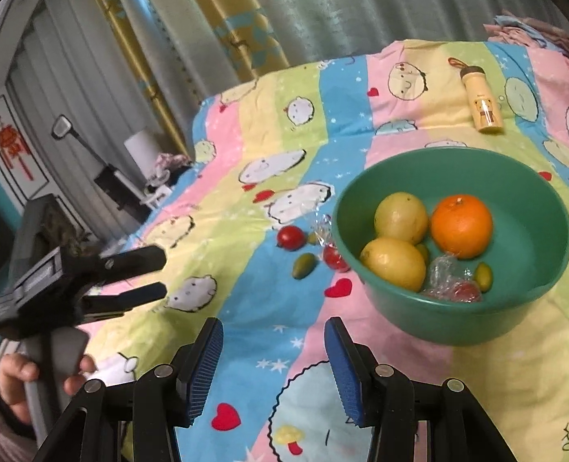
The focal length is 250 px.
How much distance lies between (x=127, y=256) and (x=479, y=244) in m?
0.265

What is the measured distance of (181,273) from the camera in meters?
0.364

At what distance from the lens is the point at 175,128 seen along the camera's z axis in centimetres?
114.9

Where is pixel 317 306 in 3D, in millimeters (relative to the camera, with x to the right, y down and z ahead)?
(31, 70, 227)

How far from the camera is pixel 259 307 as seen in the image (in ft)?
0.826

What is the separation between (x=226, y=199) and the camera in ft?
1.675

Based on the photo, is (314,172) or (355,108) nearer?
(314,172)

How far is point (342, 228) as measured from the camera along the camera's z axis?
0.202m

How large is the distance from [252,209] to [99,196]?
190.0 cm

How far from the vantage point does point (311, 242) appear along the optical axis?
0.298 m

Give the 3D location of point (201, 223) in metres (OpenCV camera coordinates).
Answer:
(-0.160, -0.016, 0.470)

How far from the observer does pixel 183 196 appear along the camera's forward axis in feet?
2.071

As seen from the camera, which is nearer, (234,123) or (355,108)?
(355,108)

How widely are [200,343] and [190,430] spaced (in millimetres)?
151

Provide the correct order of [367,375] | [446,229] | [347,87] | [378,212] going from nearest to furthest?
[367,375]
[446,229]
[378,212]
[347,87]

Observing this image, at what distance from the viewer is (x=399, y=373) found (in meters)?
0.068

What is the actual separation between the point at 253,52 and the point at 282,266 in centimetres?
98.4
